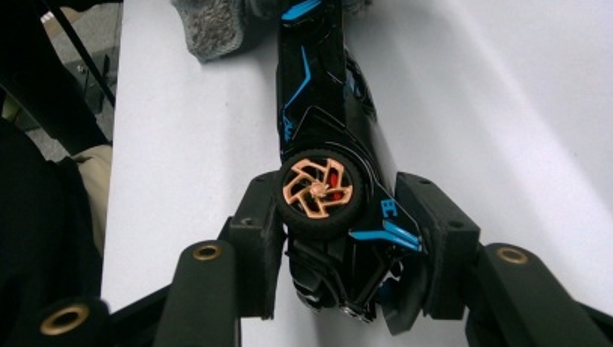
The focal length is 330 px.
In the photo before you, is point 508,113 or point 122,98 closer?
point 508,113

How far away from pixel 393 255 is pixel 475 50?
15.5 centimetres

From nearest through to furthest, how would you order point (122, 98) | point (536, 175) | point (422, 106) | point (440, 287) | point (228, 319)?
point (228, 319), point (440, 287), point (536, 175), point (422, 106), point (122, 98)

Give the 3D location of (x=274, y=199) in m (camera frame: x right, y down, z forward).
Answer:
(-0.008, 0.007, 0.084)

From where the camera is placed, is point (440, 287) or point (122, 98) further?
point (122, 98)

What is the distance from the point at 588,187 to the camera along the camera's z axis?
5.46 inches

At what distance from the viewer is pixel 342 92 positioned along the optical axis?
106 mm

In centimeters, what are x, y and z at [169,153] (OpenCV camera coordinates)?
(-7.3, -1.1, 17.4)

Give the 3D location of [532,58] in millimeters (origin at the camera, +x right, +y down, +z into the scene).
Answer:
(123, -63, 176)

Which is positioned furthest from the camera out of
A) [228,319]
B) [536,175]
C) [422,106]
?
[422,106]

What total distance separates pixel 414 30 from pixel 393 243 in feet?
0.534

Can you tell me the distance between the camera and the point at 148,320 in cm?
6.2

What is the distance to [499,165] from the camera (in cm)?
14.9

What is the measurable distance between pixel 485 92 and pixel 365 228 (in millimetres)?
131

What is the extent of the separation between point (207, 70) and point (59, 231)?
0.151m

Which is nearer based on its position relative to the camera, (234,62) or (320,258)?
(320,258)

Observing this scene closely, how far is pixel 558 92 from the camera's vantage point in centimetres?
16.4

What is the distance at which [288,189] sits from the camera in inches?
3.28

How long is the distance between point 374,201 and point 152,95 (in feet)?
0.543

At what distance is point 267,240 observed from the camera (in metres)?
0.074

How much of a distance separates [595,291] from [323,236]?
0.113 metres

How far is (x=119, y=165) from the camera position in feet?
0.573

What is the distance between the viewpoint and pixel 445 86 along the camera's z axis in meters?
0.174
